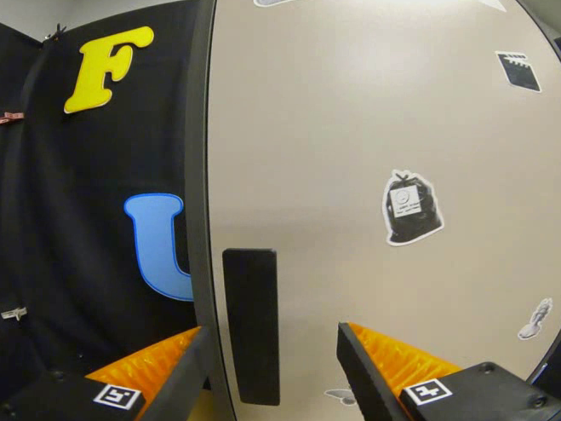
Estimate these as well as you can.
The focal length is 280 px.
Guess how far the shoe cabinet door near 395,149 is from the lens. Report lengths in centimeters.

About 17.6 cm

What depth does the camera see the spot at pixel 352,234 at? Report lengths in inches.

About 7.1 in

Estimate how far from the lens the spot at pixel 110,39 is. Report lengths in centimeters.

About 58.3 cm

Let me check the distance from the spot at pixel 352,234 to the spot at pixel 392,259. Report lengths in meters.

About 0.036 m

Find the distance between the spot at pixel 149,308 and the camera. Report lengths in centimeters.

About 60.9 cm

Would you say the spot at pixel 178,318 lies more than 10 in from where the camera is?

Yes

